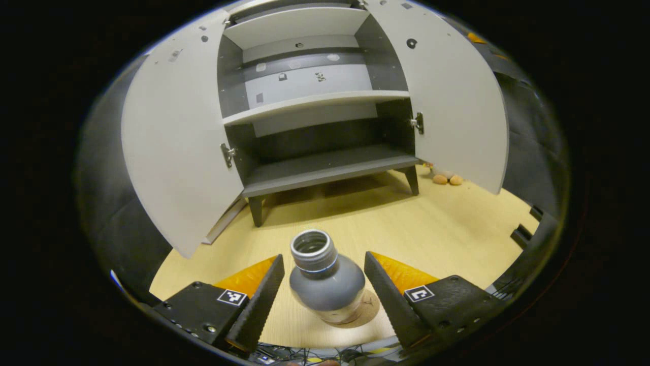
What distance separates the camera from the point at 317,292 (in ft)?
0.299

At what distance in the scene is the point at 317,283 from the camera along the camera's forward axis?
9.5 cm

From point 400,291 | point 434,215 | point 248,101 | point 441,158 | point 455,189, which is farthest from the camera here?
point 248,101

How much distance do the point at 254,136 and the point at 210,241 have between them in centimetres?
40.6

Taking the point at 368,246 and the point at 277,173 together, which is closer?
the point at 368,246

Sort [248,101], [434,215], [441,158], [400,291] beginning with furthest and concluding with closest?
[248,101] → [434,215] → [441,158] → [400,291]

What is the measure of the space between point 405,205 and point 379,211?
0.073m

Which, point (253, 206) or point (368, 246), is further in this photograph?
point (253, 206)

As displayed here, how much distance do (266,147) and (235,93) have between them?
0.821 feet

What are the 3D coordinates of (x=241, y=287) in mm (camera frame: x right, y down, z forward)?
(-55, 76, 76)

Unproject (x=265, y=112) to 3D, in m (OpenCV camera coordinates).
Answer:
(-0.128, -0.179, 0.302)

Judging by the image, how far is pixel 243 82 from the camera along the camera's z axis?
1.392 ft

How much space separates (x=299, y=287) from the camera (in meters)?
0.098

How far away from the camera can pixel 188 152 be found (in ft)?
0.586

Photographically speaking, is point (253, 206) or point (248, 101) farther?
point (248, 101)

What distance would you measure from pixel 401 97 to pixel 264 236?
1.684 feet

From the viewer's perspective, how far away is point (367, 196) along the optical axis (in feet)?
1.476

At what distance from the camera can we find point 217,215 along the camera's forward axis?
0.766 ft

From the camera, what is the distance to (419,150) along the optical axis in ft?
1.078

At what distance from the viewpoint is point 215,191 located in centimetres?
24.2

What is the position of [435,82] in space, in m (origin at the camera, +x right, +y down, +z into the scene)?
(0.209, -0.223, 0.190)

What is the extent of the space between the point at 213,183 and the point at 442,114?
44.4 cm

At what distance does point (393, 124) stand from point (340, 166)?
241mm
